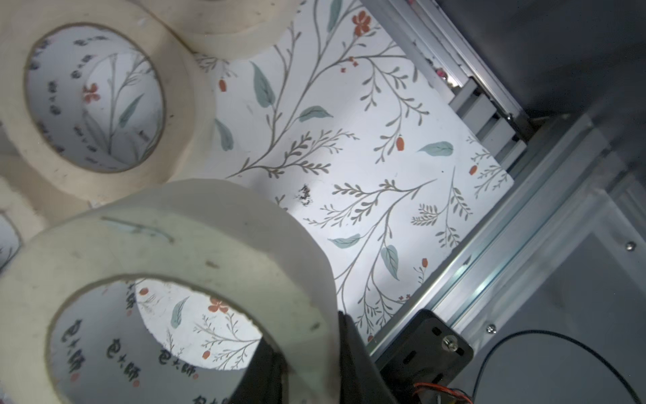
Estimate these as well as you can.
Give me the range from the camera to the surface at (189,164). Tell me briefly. Along the camera's viewing axis, the surface at (189,164) is 15.8 centimeters out.
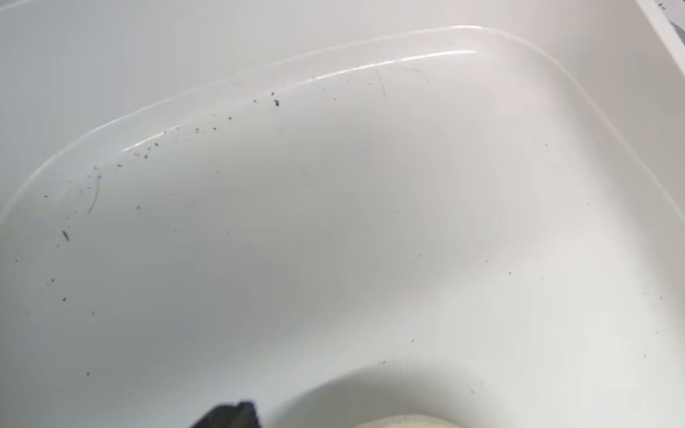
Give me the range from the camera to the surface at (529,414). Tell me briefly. Along the camera's viewing axis, the surface at (529,414) is 25.0 centimeters out.
